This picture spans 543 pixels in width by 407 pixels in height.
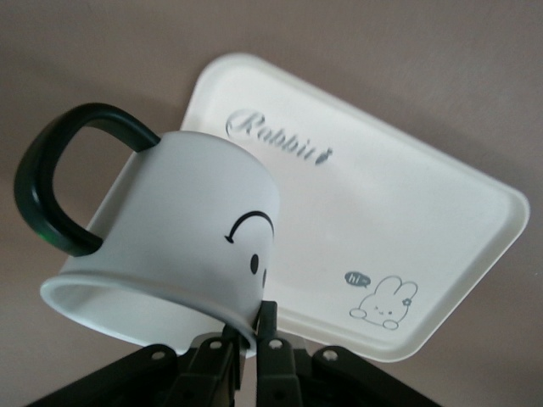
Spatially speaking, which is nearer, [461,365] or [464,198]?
[464,198]

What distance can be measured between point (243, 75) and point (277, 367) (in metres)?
0.20

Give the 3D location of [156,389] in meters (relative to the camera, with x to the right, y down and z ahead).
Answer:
(-0.039, 0.060, 0.107)

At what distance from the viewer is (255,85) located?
0.799ft

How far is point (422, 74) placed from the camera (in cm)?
24.7

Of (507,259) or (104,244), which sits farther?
(507,259)

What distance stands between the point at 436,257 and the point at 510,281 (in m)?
0.09

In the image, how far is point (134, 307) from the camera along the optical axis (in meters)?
0.19

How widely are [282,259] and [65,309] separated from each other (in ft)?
0.61

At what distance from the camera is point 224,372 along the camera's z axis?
0.10 meters

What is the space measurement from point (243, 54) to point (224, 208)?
144mm

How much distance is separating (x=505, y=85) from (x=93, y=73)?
0.31m

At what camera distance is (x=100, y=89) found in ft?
0.80

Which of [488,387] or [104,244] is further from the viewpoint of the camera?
[488,387]

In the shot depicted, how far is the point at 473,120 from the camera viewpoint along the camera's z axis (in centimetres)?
26.2

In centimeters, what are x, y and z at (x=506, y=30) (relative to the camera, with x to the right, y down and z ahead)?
(16.9, -12.8, 23.6)

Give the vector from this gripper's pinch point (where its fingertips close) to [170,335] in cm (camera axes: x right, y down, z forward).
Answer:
(-4.9, 1.1, 2.3)

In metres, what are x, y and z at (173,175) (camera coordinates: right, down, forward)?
(-0.045, -0.014, 0.146)

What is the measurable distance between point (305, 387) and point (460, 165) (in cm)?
24.2

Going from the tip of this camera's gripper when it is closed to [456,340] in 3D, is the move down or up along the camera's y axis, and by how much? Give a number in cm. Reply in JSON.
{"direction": "down", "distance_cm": 8.5}

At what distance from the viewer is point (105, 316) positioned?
0.18 m

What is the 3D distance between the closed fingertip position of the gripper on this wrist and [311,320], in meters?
0.19

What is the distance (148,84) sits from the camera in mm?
244

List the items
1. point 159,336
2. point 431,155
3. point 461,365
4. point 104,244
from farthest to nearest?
point 461,365, point 431,155, point 159,336, point 104,244

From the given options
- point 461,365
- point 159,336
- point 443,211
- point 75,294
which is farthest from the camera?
point 461,365

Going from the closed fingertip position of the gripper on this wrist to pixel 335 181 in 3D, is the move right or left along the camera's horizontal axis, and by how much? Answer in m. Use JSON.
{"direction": "right", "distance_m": 0.062}

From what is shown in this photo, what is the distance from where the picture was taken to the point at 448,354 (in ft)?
1.21
